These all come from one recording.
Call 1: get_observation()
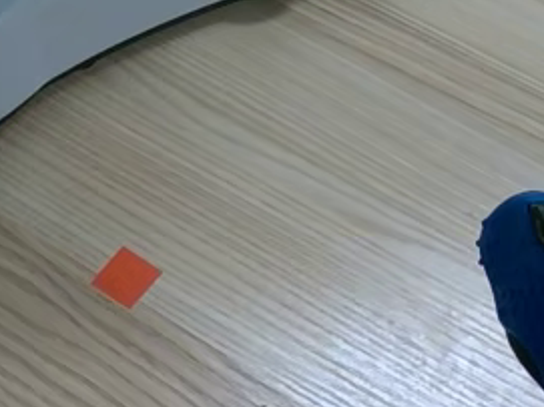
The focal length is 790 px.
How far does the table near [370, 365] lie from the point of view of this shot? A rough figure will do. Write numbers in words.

Thirty centimetres

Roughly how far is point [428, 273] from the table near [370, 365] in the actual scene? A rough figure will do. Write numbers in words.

Five centimetres

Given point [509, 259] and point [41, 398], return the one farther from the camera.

Point [41, 398]

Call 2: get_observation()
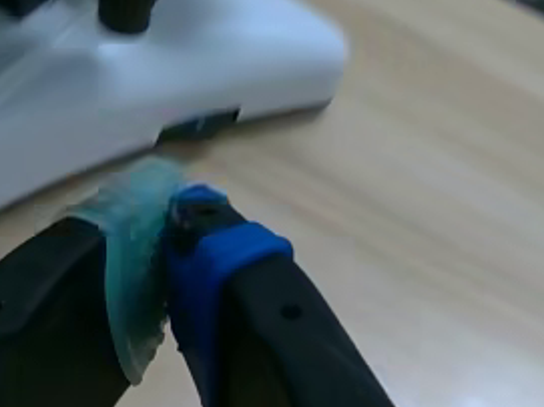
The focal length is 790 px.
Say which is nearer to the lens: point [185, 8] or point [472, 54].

Point [185, 8]

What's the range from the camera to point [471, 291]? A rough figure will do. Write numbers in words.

Thirty-eight centimetres

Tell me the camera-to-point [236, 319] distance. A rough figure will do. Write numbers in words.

Ten centimetres

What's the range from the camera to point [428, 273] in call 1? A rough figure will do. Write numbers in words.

Thirty-two centimetres

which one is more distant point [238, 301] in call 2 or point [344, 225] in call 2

Point [344, 225] in call 2

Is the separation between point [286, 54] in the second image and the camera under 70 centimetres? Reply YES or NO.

YES

